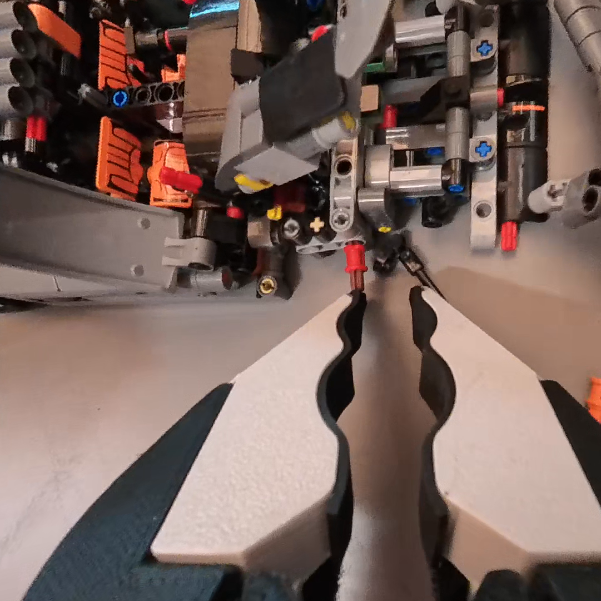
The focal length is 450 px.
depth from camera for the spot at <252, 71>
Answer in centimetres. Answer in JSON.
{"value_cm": 13.7}

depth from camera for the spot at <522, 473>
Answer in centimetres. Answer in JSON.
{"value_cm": 6.6}

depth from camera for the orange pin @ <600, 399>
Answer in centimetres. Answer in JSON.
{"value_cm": 11.5}

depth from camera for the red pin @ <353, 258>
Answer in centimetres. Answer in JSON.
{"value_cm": 14.5}

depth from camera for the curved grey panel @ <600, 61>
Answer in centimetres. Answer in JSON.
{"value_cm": 11.8}

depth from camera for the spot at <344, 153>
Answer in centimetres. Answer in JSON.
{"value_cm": 13.7}

